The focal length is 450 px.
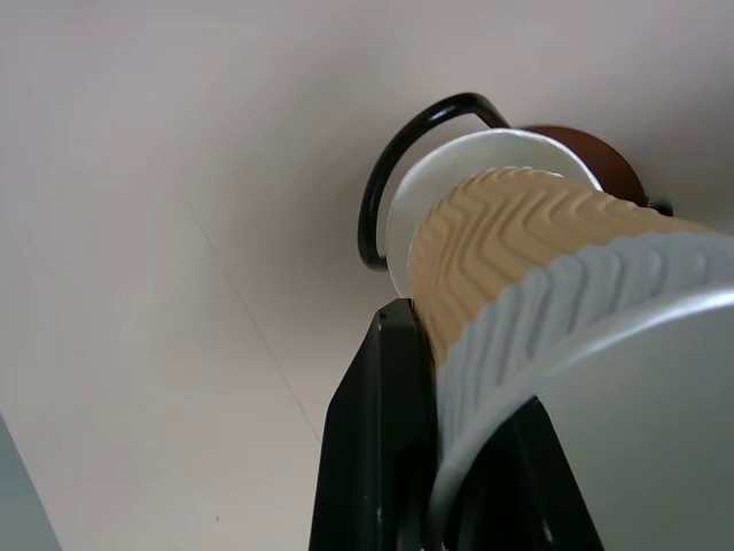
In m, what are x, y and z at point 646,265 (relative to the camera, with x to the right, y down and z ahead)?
(0.043, -0.002, 0.069)

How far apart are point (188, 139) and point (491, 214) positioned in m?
0.322

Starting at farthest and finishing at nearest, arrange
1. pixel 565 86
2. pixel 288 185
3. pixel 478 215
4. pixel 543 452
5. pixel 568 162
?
pixel 288 185 > pixel 565 86 > pixel 568 162 > pixel 478 215 > pixel 543 452

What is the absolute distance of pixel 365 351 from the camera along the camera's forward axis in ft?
0.232

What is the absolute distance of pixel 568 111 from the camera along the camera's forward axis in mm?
237

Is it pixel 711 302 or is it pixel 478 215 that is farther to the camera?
pixel 478 215

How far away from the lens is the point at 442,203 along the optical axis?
0.349 feet

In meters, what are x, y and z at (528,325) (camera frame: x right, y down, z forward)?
(0.024, 0.007, 0.066)

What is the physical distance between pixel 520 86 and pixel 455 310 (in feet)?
0.710

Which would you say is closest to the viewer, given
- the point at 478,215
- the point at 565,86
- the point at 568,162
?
the point at 478,215

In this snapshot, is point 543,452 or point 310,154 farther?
point 310,154

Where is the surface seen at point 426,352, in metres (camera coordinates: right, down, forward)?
(0.009, 0.012, 0.070)

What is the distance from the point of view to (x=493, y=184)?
97mm

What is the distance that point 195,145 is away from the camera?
0.344 metres

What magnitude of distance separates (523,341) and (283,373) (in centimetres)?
30.3

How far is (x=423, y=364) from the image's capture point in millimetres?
67

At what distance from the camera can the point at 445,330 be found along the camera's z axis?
0.070 m

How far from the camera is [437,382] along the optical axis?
66 millimetres

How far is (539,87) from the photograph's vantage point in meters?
0.240

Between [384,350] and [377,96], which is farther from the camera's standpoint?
[377,96]

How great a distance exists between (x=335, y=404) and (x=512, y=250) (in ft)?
0.120

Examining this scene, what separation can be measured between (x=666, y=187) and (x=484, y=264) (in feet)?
0.682

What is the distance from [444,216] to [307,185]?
0.223 metres
